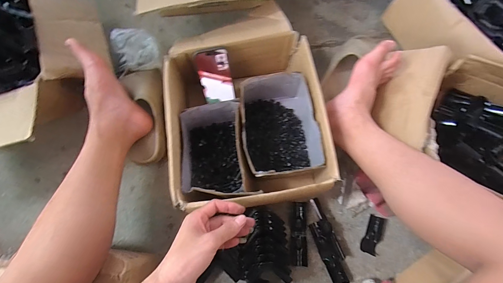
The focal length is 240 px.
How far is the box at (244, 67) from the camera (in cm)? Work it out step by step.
Edges: (251, 39), (251, 206)
True size ≈ 36.7 cm
Size in pixels = 206 − 39 = 167 px
Depth = focal length × true size ÷ size in pixels = 240 × 36.7 ÷ 167 = 52.7 cm
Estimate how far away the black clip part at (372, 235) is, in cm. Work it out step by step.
Edges: (379, 216), (367, 253)
True size ≈ 8.3 cm
Size in pixels = √((379 − 367)² + (253 − 216)²) = 39 px
Depth = focal length × true size ÷ size in pixels = 240 × 8.3 ÷ 39 = 51.1 cm
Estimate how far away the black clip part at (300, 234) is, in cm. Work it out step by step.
Edges: (298, 202), (300, 266)
True size ≈ 13.9 cm
Size in pixels = √((300 − 298)² + (266 − 202)²) = 64 px
Depth = focal length × true size ÷ size in pixels = 240 × 13.9 ÷ 64 = 52.1 cm
